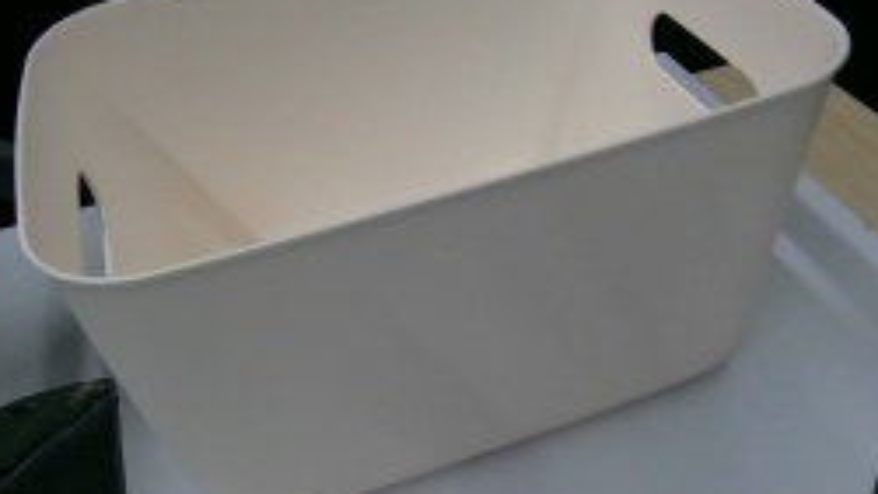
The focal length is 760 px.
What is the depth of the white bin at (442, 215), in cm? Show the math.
Real span ≈ 22.8 cm
Edges: (64, 297), (830, 78)
Span in pixels = √((830 − 64)² + (297 − 78)²) = 797 px
Depth = focal length × real span / span in pixels = 760 × 22.8 / 797 = 21.7 cm
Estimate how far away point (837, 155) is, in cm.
46.6
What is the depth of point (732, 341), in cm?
31.8
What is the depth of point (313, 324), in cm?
22.5
